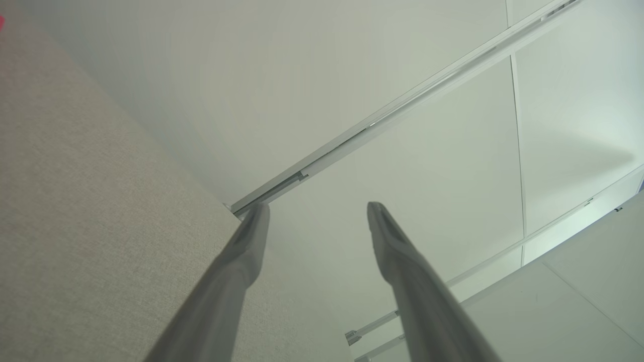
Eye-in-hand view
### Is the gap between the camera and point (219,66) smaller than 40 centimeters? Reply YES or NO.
NO

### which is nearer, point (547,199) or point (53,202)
point (53,202)

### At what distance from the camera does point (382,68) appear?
69.5 centimeters

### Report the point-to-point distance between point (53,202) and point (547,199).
168.8 centimeters

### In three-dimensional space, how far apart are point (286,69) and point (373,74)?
24.5 centimeters

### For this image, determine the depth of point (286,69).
62.8 centimeters

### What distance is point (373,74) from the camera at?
69.7 centimeters

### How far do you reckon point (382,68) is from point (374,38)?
7.9 centimeters

